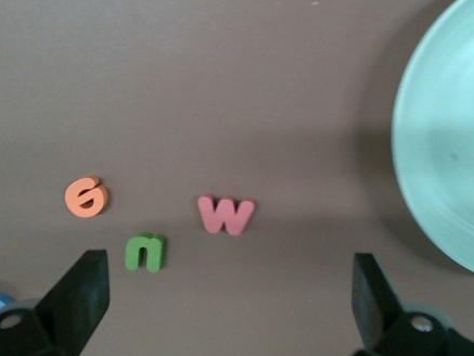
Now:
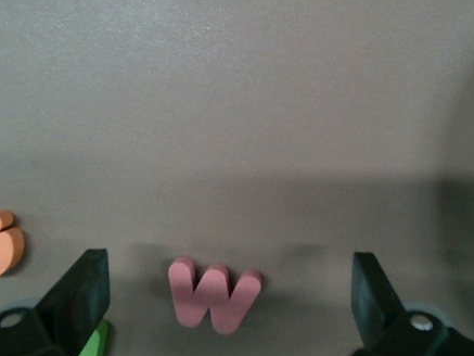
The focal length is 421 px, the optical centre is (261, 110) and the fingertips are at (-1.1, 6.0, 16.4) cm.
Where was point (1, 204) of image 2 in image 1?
[91, 171]
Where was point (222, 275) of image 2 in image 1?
[230, 202]
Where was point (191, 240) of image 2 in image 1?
[210, 183]
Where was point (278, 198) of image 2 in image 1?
[260, 152]
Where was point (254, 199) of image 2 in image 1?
[246, 155]
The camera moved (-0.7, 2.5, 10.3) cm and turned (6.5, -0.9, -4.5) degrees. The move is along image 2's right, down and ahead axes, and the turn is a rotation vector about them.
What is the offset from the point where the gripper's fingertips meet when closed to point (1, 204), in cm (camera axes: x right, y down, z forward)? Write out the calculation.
In image 1: (91, 171)
Lens distortion: small
Corrected for the turn = (91, 171) rotated by (-6.5, 0.9, 4.5) degrees = (89, 207)
Disparity in x = 89 − 1 = 88 px
Pixels from centre = 89 − 261 = -172 px
Depth = (focal length × move right − pixels from centre × move ahead) / disparity = (421 × (-0.7) − (-172) × 10.3) / 88 = (-294.7 − (-1771.6)) / 88 = 1476.9 / 88 = 16.8 cm
Right of the camera = (x − centre x) × depth / focal length = (1 − 261) × 16.8 / 421 = -10.4 cm
Down from the camera = (y − centre y) × depth / focal length = (204 − 110) × 16.8 / 421 = 3.8 cm
Offset = (right, down, depth) − fingertips = (-10.4, 3.8, 16.8) − (-1.1, 6.0, 16.4) = (-9.3, -2.2, 0.4) cm
Between the fingers? no
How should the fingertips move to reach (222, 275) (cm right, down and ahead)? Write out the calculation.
In image 1: (230, 202)
Lens distortion: small
Corrected for the turn = (230, 202) rotated by (-6.5, 0.9, 4.5) degrees = (227, 251)
Disparity in y = 251 − 275 = -24 px
Pixels from centre = 251 − 110 = 141 px
Depth = (focal length × move down − pixels from centre × move ahead) / disparity = (421 × 2.5 − 141 × 10.3) / (-24) = (1052.5 − 1452.3) / (-24) = -399.8 / (-24) = 16.7 cm
Right of the camera = (x − centre x) × depth / focal length = (222 − 261) × 16.7 / 421 = -1.5 cm
Down from the camera = (y − centre y) × depth / focal length = (275 − 110) × 16.7 / 421 = 6.5 cm
Offset = (right, down, depth) − fingertips = (-1.5, 6.5, 16.7) − (-1.1, 6.0, 16.4) = (-0.4, 0.5, 0.3) cm
Between the fingers? yes
